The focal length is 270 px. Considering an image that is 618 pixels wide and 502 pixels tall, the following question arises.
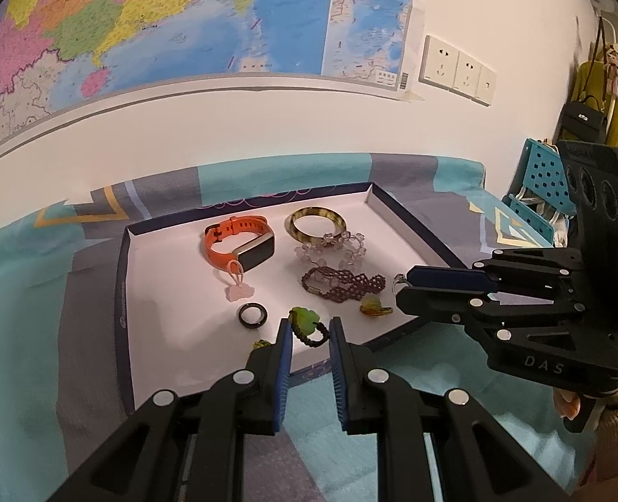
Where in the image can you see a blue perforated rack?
(540, 183)

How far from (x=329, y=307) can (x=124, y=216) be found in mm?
263

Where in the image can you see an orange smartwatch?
(238, 246)

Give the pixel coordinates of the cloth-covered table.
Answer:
[14, 325]

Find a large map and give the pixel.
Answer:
(135,37)

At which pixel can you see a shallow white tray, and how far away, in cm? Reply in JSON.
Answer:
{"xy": [165, 248], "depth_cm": 23.5}

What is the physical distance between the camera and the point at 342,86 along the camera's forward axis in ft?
1.010

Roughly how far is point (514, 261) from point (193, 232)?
281 mm

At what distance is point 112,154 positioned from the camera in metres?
0.232

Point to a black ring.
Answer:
(253, 316)

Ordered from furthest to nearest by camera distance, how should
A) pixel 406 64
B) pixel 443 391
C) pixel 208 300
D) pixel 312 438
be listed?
pixel 406 64
pixel 208 300
pixel 443 391
pixel 312 438

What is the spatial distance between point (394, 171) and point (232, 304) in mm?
348

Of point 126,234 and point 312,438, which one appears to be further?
point 126,234

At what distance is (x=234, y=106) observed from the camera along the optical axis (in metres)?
0.271

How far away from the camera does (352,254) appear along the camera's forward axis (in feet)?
0.845

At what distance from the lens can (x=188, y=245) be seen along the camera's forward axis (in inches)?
9.55

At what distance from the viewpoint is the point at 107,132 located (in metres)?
0.213

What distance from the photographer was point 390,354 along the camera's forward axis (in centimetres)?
18.4

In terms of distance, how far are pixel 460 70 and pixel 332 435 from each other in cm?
56.2

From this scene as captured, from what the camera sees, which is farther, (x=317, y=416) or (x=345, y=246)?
(x=345, y=246)

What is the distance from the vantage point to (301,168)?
0.344m

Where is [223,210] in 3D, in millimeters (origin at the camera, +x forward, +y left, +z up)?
(258, 87, 42)

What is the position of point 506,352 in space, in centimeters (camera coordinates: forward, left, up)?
(8.5, -8.5, -4.3)
